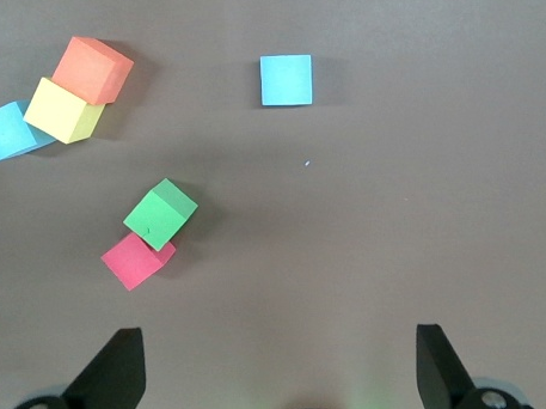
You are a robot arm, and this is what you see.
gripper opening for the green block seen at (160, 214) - 8 cm.
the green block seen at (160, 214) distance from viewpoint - 59 cm.
